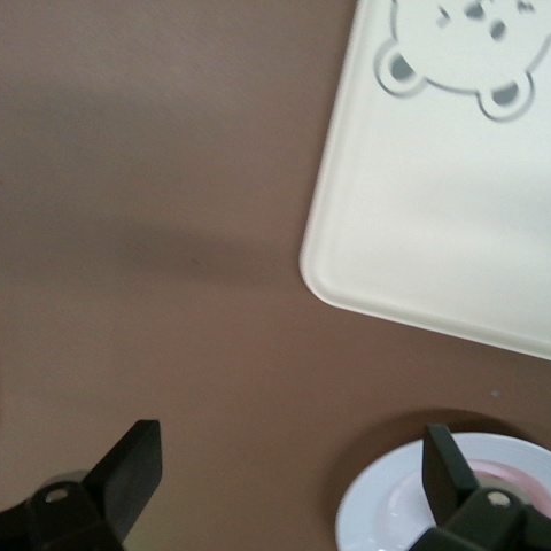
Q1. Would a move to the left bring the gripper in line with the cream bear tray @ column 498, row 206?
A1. no

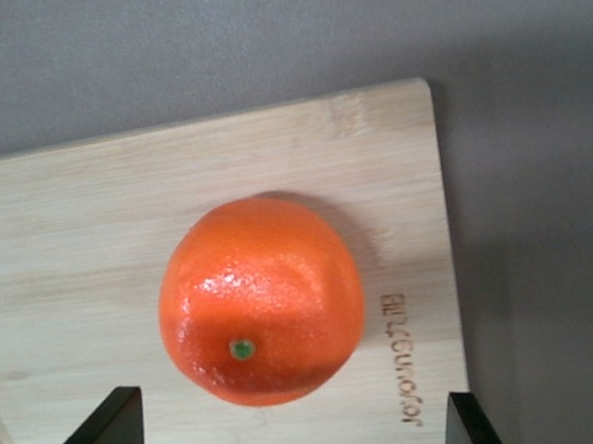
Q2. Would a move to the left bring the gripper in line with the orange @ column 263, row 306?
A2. yes

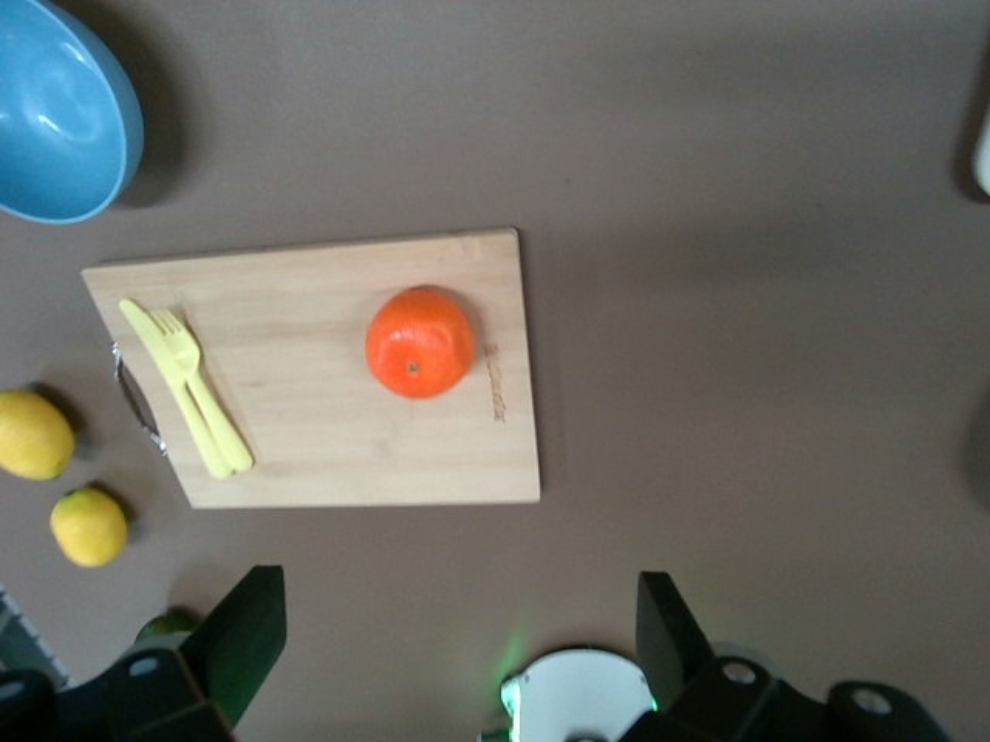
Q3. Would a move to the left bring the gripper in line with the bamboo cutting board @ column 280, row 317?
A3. yes

